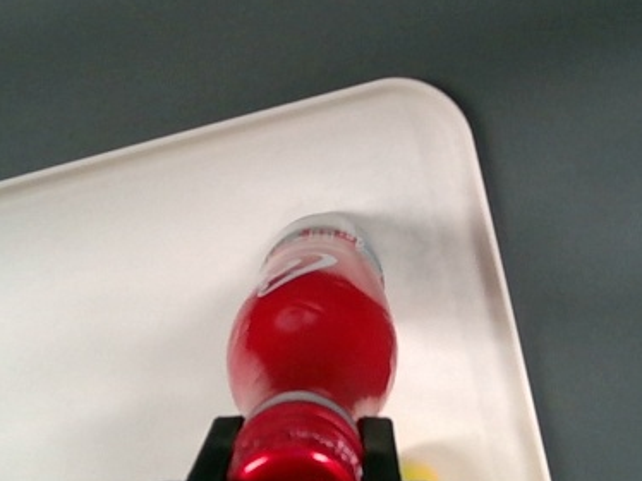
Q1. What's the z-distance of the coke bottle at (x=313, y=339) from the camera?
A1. 17.6 centimetres

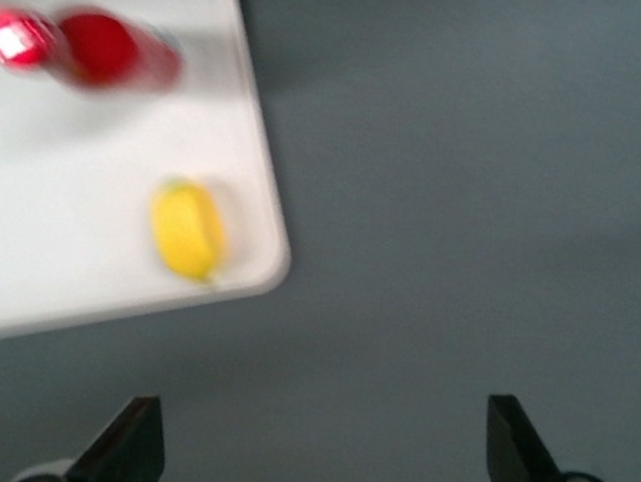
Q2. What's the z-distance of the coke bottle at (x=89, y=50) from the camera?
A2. 30.6 centimetres

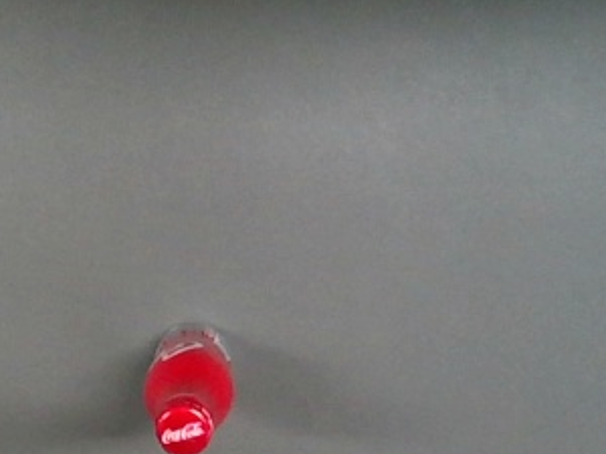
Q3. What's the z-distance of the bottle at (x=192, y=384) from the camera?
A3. 40.6 centimetres

